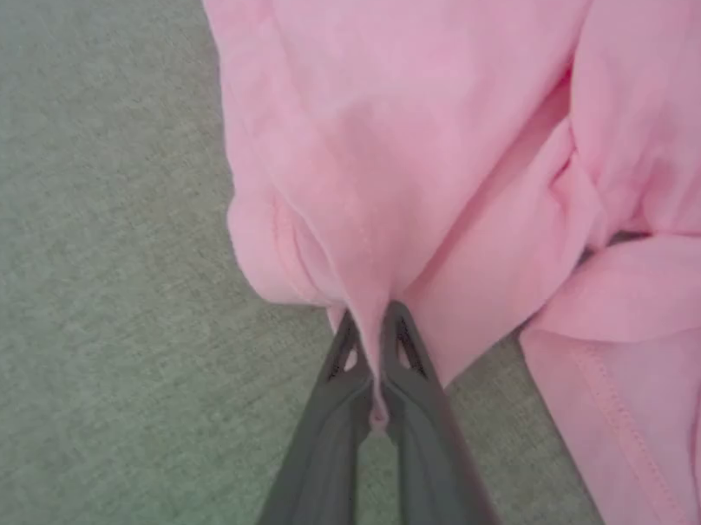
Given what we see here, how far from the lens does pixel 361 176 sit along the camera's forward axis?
0.098 m

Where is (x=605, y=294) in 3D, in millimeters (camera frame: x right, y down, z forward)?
(60, 8, 95)

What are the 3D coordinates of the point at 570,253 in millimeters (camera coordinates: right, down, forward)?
(51, -2, 94)

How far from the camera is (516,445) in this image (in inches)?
3.86

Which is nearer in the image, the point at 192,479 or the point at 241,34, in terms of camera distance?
the point at 192,479

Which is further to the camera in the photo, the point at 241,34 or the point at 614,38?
the point at 241,34

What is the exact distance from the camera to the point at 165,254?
0.131 meters

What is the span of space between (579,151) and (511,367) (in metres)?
0.056

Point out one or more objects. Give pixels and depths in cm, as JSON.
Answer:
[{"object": "garment", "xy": [395, 144], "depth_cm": 10.4}]

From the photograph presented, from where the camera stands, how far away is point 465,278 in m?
0.100

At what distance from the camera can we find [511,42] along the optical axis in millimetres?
111

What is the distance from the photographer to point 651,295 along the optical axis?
0.094m

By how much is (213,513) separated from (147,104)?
13.6 cm

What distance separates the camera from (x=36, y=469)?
11.1cm

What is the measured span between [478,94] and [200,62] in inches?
4.46

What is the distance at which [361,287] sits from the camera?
0.090m

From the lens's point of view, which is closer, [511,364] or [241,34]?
[511,364]

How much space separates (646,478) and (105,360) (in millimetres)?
139
